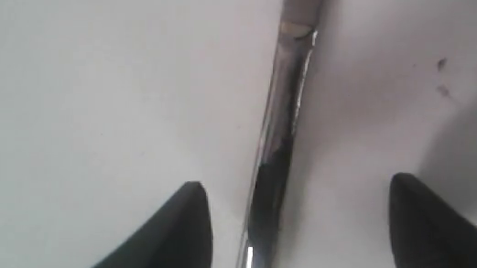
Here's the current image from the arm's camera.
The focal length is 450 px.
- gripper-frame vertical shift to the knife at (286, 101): Up by 1.0 inches.
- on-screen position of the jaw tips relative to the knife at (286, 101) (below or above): Below.
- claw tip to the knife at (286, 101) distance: 1.8 inches.
